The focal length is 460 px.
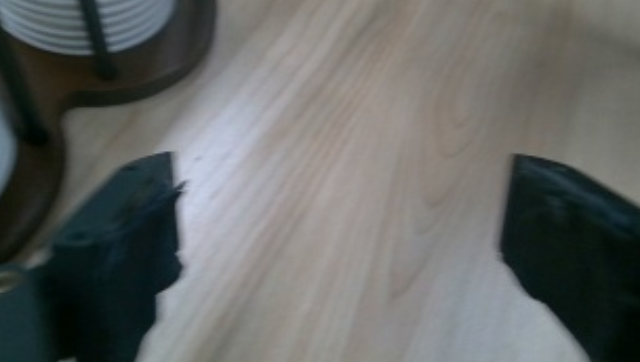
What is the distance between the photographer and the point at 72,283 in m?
0.065

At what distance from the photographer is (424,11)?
0.267 m

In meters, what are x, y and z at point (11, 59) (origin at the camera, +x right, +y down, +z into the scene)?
(-0.090, -0.035, 0.127)

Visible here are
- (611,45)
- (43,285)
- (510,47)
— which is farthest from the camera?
(611,45)

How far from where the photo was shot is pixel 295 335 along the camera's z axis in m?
0.162

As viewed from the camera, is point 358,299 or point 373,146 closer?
point 358,299

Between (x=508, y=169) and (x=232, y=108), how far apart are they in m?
0.134

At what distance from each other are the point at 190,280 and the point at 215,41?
0.389 ft

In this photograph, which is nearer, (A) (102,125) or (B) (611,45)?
(A) (102,125)

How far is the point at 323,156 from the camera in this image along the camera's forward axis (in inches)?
7.95

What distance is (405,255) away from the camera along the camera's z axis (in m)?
0.188

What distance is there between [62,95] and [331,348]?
14.0cm

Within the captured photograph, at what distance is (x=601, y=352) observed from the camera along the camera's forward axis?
7.4 cm

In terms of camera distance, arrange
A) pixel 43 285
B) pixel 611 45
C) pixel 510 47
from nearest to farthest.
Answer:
pixel 43 285 < pixel 510 47 < pixel 611 45

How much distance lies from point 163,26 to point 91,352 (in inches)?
6.60

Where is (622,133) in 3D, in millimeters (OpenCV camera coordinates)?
(165, -26, 257)

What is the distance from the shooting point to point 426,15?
0.872ft

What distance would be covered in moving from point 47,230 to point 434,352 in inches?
5.79

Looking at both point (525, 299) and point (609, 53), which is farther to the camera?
point (609, 53)

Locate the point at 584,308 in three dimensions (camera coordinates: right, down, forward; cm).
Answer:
(4.3, 2.1, 7.7)

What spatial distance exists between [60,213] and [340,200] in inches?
4.24

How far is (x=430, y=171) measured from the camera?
212mm

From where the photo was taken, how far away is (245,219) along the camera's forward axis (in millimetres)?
179
